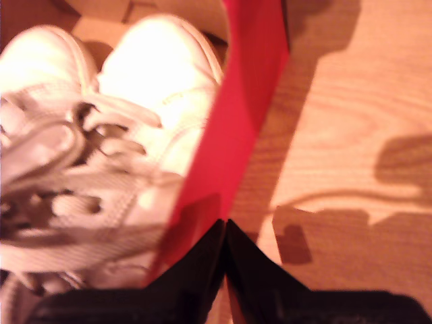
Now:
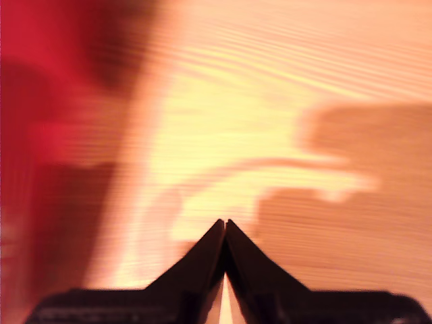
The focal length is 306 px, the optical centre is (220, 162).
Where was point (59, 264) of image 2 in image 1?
hidden
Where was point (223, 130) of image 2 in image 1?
[354, 165]
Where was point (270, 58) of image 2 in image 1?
[408, 87]
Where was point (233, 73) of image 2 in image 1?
[364, 104]
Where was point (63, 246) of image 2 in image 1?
hidden
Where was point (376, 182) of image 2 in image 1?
out of view
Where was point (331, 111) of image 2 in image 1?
out of view
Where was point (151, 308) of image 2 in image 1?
on the gripper
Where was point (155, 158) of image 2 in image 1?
[278, 192]
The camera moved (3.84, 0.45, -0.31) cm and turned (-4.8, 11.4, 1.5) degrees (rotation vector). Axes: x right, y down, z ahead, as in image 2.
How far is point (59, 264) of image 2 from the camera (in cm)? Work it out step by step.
In image 1: hidden, so can't triangulate
Estimated depth ≈ 18.7 cm
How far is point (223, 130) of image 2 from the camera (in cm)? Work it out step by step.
In image 1: (354, 165)
Lens distortion: small
Without the rotation = (354, 165) rotated by (4.8, -11.4, -1.5) degrees = (286, 137)
Parallax in x = 286 - 223 = 63 px
Pixels from centre = 286 - 220 = 66 px
Depth = (focal length * move right - pixels from centre * move ahead) / parallax = (306 * 3.84 - 66 * (-0.31)) / 63 = (1175.04 - (-20.46)) / 63 = 1195.5 / 63 = 19.0 cm
